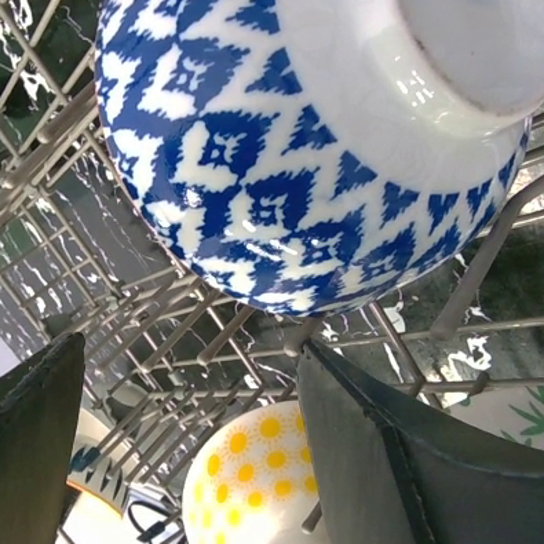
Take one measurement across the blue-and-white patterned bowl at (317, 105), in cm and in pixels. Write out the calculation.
Physical size ≈ 9.4 cm
Edges: (105, 128), (528, 128)
Size in the image = 528 - 105 = 423 px
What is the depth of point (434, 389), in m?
0.28
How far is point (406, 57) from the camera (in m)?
0.09
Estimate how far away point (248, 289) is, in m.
0.13
